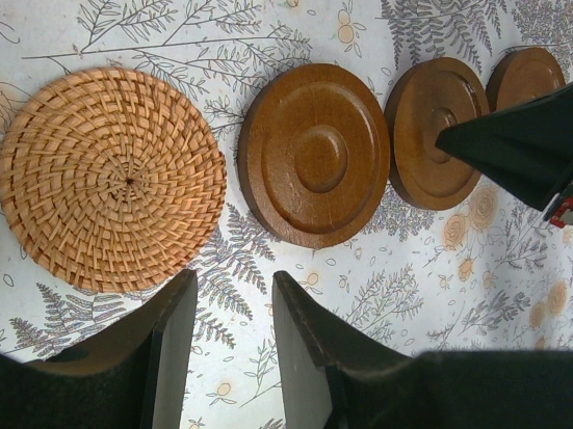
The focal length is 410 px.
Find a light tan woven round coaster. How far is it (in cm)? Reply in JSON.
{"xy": [111, 182], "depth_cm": 19.1}
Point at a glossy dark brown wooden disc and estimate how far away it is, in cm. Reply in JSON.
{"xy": [313, 148], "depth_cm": 24.3}
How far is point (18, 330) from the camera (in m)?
0.185
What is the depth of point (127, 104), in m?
0.190
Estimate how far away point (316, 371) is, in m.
0.068
